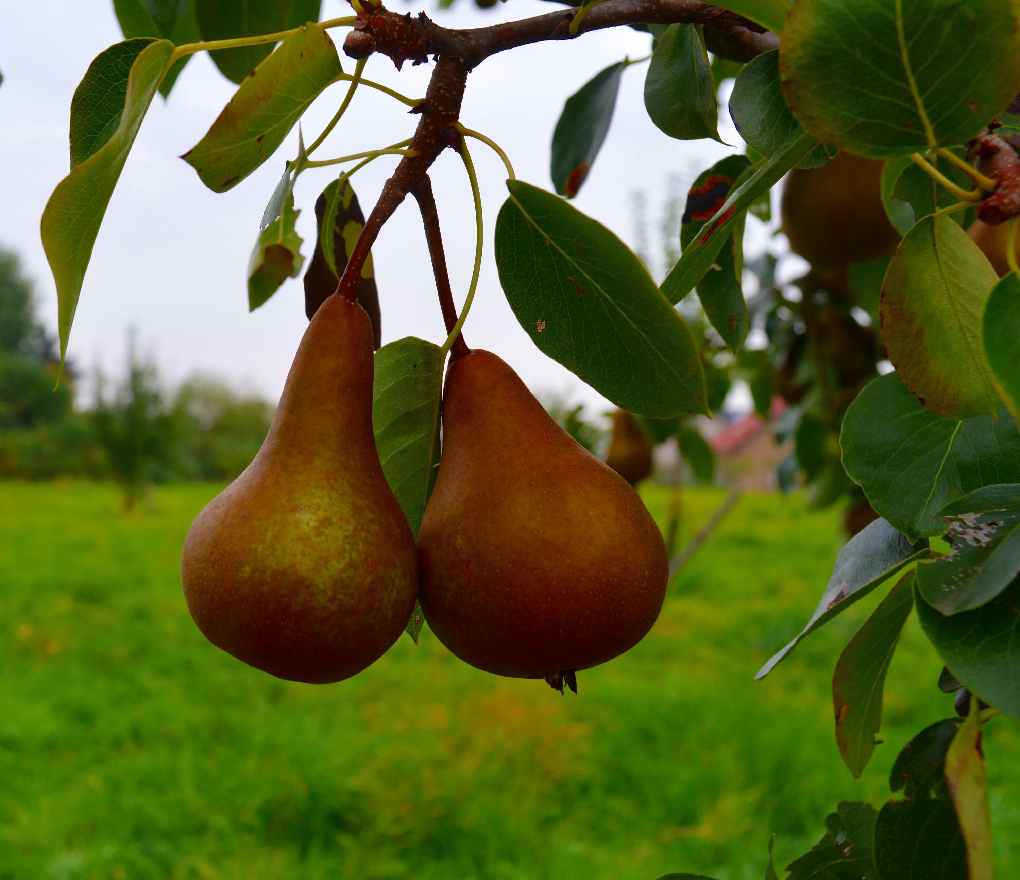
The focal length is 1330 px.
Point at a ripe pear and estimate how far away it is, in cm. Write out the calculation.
Position in the image: (309, 527)
Opposite edges: (285, 677), (343, 300)
Apparent span = sqrt((343 - 285)^2 + (677 - 300)^2) = 381 px
Real span ≈ 10.7 cm
Distance from the camera = focal length * real span / apparent span = 1330 * 10.7 / 381 = 37.4 cm
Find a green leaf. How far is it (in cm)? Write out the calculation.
Position in the image: (97, 168)
Opposite edges: (60, 355), (146, 43)
Apparent span = sqrt((146 - 60)^2 + (355 - 43)^2) = 324 px
Real span ≈ 8.9 cm
Distance from the camera = focal length * real span / apparent span = 1330 * 8.9 / 324 = 36.5 cm
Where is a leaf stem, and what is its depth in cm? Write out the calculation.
Position in the image: (477, 247)
Opposite edges: (445, 353), (465, 141)
Apparent span = sqrt((465 - 445)^2 + (353 - 141)^2) = 213 px
Real span ≈ 6.8 cm
Distance from the camera = focal length * real span / apparent span = 1330 * 6.8 / 213 = 42.5 cm
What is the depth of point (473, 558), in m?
0.379
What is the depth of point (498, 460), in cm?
39.8
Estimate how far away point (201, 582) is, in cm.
37.0
